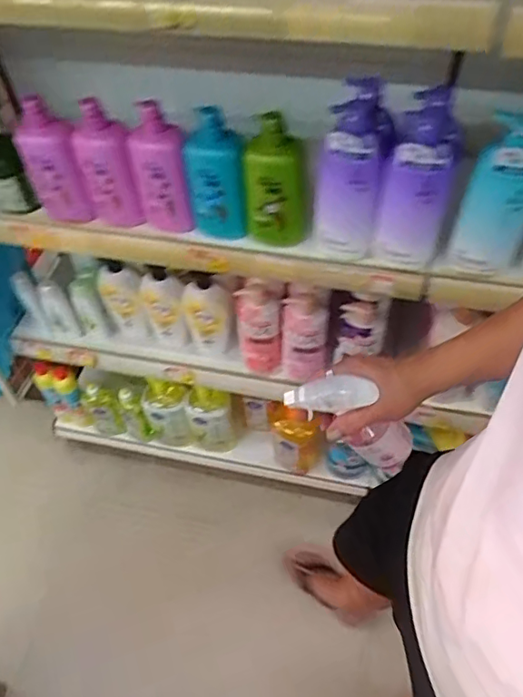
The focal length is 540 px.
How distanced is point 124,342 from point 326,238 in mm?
640

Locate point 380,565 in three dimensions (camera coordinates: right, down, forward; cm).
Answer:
(16.7, 30.4, 75.3)

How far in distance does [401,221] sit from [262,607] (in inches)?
43.22

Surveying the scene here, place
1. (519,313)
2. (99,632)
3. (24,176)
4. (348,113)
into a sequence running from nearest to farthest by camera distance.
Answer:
(519,313)
(348,113)
(24,176)
(99,632)

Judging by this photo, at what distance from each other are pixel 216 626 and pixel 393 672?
448 millimetres

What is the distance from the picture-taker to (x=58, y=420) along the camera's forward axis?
4.994 feet

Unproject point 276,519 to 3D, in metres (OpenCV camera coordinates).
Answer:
(0.041, 0.468, 1.471)

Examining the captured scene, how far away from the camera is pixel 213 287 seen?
103.7 cm

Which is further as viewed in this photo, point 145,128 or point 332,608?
point 332,608

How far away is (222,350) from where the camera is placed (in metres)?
1.192

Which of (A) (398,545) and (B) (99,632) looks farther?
(B) (99,632)

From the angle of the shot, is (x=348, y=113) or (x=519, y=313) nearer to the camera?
(x=519, y=313)

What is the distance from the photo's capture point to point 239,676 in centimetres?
134.8

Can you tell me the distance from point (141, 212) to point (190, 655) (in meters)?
1.102

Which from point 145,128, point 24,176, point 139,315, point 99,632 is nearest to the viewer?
point 145,128

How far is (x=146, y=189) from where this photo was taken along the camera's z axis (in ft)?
2.724

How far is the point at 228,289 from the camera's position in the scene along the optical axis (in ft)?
3.418

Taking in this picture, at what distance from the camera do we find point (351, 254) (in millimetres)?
819

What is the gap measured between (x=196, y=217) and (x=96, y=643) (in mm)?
1089

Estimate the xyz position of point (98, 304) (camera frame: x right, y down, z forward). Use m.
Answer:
(-0.355, -0.096, 1.173)

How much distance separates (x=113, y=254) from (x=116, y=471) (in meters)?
0.928

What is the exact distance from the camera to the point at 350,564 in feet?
2.565

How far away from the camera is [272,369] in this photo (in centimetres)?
113.6
